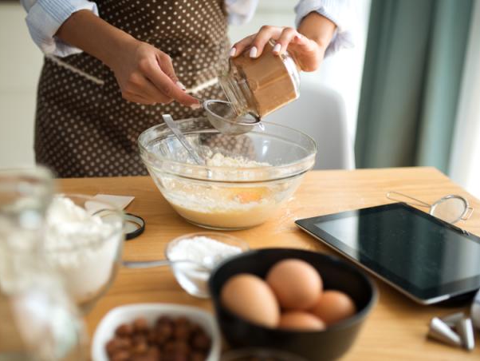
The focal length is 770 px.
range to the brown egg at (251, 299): 690 mm
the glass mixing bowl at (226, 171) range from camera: 926 mm
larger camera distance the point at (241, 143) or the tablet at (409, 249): the point at (241, 143)
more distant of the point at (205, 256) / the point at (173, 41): the point at (173, 41)
